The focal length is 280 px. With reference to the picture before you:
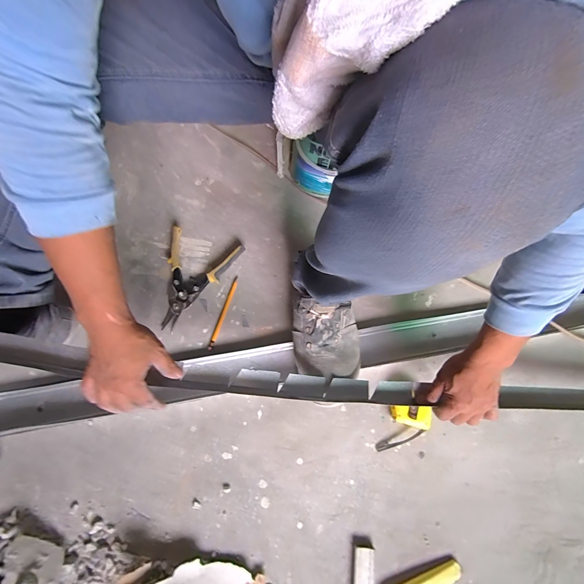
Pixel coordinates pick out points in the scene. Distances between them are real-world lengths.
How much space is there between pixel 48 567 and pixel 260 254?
63.7 cm

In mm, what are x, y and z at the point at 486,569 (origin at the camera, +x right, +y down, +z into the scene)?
(335, 479, 488)

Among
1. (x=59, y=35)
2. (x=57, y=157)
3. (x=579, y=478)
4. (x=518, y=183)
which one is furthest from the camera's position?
(x=579, y=478)

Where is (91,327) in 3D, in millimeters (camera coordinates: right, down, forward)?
(-246, 44, 347)

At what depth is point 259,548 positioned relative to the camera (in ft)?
1.580

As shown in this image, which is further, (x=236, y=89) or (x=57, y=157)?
(x=236, y=89)

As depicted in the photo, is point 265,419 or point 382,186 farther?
point 265,419

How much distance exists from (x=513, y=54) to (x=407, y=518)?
0.646 meters

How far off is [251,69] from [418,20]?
329 millimetres

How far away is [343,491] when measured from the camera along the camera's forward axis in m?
0.516

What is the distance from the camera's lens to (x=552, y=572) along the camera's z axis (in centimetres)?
49.4

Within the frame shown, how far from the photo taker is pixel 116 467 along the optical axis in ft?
1.667

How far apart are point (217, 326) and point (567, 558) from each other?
2.511 ft

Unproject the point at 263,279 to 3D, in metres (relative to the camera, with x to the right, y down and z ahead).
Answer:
(-0.063, -0.028, 0.636)

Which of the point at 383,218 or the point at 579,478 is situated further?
the point at 579,478

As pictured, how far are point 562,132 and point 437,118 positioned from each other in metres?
0.050

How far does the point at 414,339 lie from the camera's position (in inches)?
24.90

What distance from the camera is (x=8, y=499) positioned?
485 mm

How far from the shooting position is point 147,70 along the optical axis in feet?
1.228

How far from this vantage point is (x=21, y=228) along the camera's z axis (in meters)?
0.443

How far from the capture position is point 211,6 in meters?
0.364

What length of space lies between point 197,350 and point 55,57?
0.470 metres

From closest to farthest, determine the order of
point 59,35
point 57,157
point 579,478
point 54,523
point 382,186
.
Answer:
point 382,186 < point 59,35 < point 57,157 < point 54,523 < point 579,478
